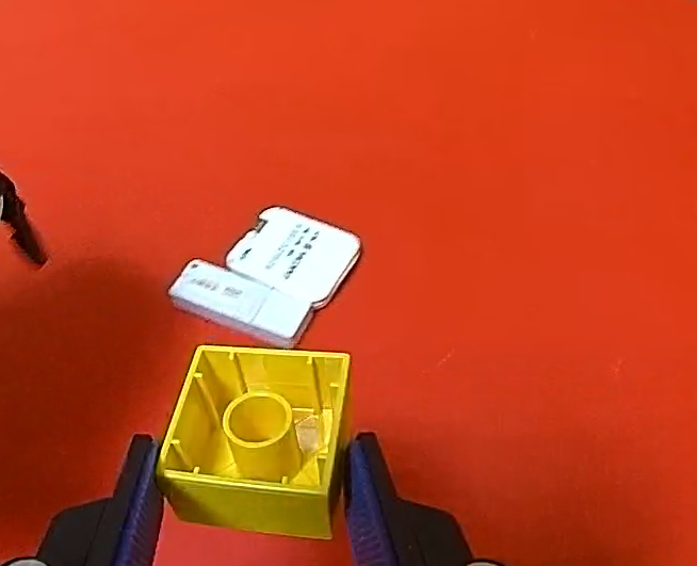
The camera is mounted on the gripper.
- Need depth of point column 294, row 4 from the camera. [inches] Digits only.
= 16.7
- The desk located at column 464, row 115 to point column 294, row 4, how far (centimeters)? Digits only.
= 16.4
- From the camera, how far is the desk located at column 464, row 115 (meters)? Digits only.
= 0.343
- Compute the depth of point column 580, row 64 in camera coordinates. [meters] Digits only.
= 0.377
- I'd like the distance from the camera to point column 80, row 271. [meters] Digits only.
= 0.281
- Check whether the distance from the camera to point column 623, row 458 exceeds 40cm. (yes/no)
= No
